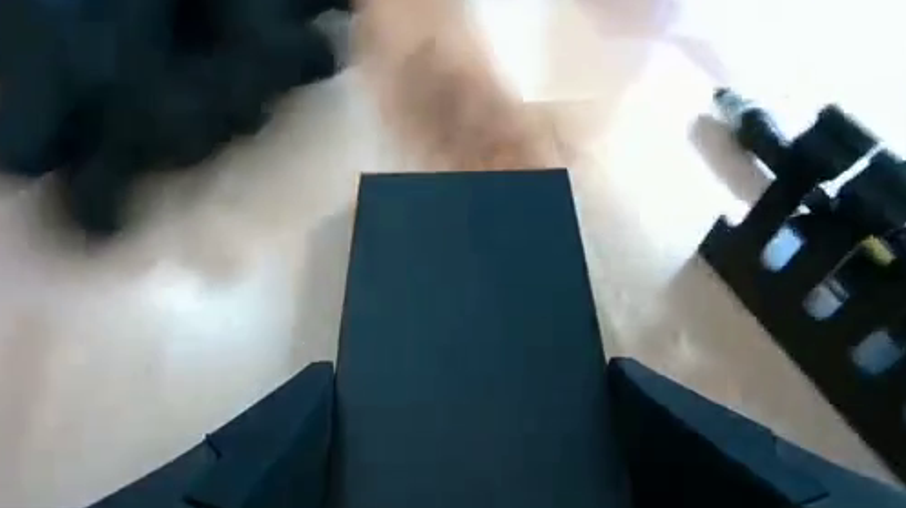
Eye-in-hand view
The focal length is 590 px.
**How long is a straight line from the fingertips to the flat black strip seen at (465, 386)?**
about 0.7 inches

